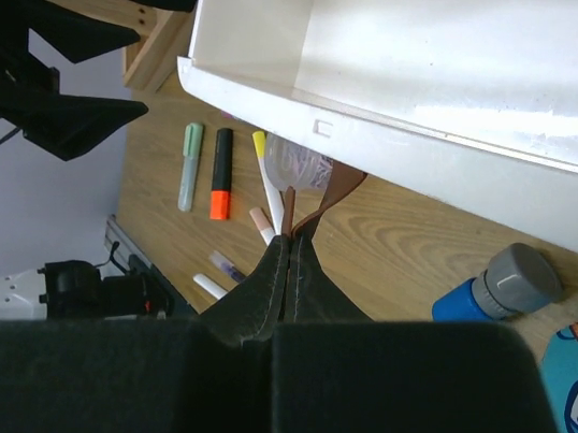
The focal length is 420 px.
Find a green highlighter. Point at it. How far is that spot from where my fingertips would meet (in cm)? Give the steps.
Where the fingertips would meet: at (292, 245), depth ≈ 14.9 cm
Green highlighter: at (193, 130), depth ≈ 54.2 cm
Forward = object depth - fingertip depth = 54.2 - 14.9 = 39.3 cm
Right of the fingertips ≈ -14.3 cm
Down from the fingertips ≈ -9.5 cm
Distance = sqrt(forward^2 + right^2 + down^2) = sqrt(39.3^2 + (-14.3)^2 + (-9.5)^2) = 42.9 cm
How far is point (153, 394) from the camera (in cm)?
3.0
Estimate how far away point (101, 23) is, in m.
0.395
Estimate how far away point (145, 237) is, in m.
0.706
